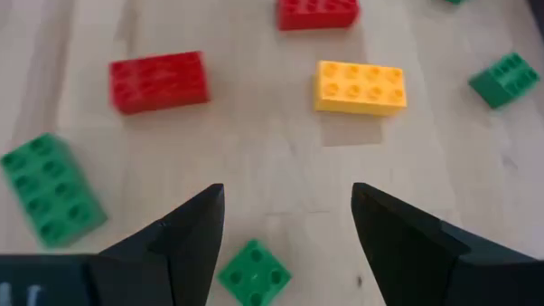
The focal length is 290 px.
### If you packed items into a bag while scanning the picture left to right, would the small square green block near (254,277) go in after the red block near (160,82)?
yes

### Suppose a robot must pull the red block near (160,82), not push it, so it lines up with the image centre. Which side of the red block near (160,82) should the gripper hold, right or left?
right

